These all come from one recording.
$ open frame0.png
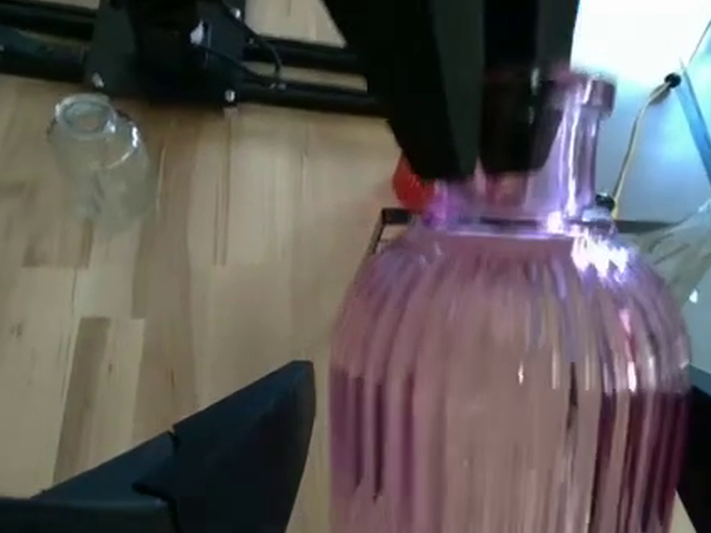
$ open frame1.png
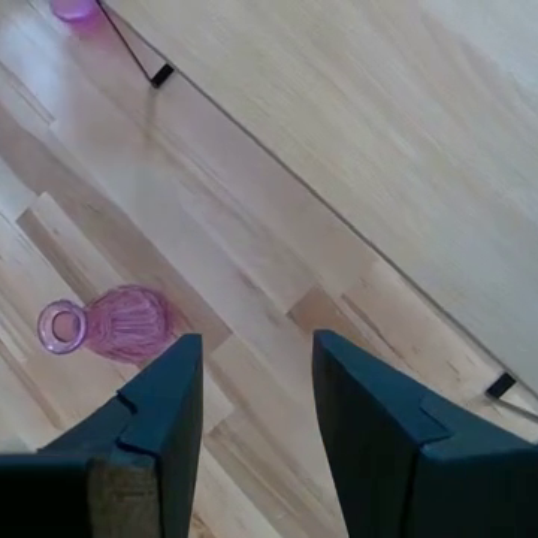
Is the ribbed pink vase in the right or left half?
left
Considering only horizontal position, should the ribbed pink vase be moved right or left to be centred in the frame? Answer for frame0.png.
left
